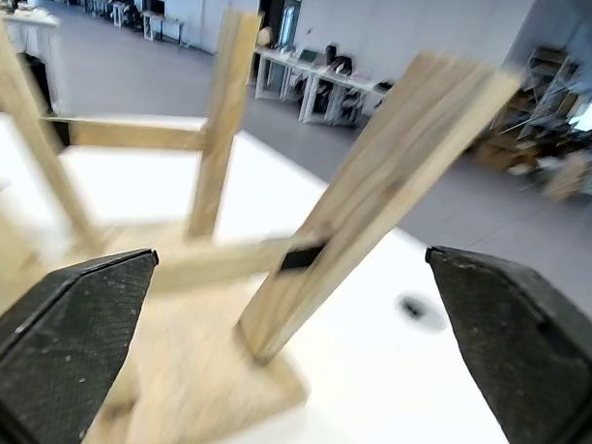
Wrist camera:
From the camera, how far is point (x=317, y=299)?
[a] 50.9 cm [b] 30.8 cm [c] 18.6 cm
c
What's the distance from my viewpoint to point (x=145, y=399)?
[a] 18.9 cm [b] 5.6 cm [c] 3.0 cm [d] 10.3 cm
a
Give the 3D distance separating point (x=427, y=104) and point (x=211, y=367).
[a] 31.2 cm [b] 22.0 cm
b
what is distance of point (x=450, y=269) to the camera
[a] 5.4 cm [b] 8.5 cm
b
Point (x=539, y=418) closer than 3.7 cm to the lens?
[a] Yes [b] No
b
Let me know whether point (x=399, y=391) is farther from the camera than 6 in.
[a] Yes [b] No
a
